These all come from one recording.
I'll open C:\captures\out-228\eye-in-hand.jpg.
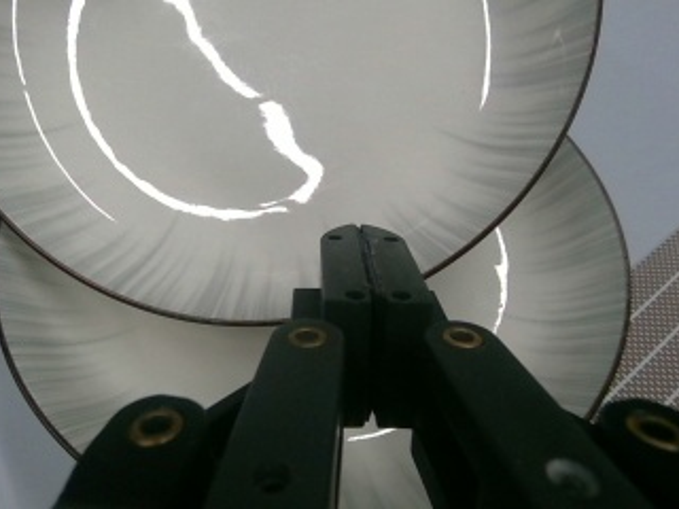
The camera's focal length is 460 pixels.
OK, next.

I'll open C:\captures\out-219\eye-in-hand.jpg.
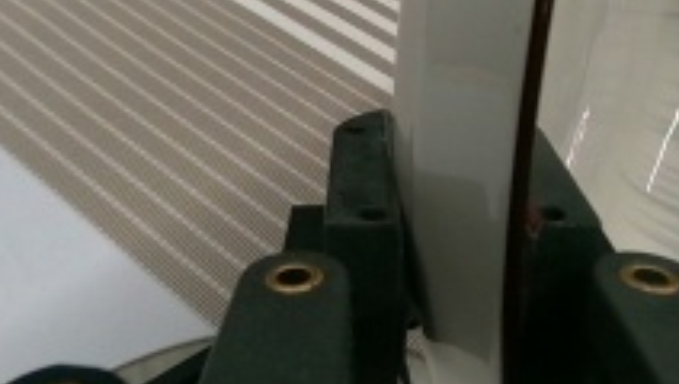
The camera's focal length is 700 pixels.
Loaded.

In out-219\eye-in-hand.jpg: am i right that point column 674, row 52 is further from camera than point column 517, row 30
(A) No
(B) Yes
(B) Yes
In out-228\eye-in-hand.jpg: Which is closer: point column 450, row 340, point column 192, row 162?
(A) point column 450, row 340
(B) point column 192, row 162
(A) point column 450, row 340
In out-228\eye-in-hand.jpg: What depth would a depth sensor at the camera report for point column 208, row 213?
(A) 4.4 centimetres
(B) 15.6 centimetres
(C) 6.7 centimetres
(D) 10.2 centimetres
(B) 15.6 centimetres
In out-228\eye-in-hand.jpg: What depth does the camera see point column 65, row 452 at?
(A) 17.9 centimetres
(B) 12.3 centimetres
(B) 12.3 centimetres
